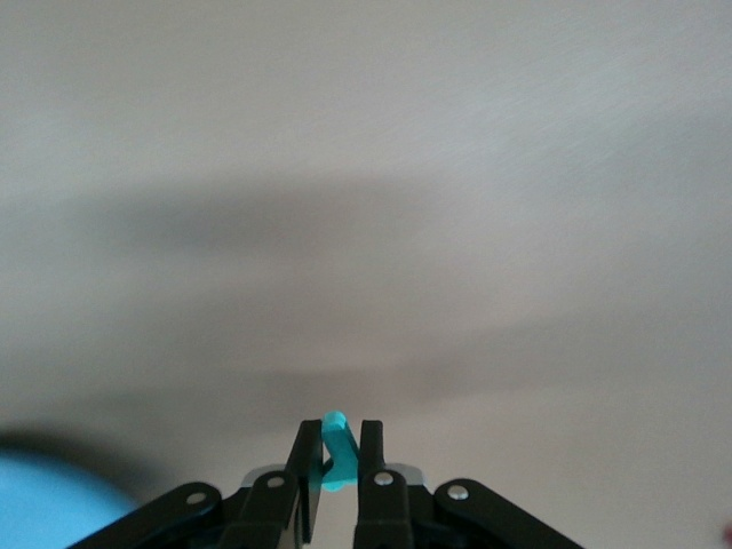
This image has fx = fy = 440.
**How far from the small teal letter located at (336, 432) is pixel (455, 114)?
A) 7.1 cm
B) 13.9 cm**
B)

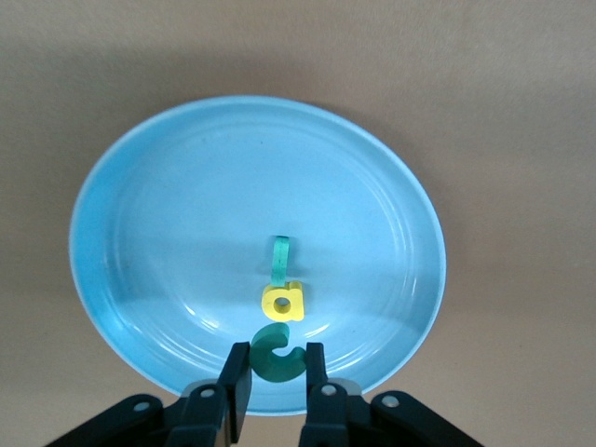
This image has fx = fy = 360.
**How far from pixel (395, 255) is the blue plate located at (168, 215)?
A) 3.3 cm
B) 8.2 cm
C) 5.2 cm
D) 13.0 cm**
D)

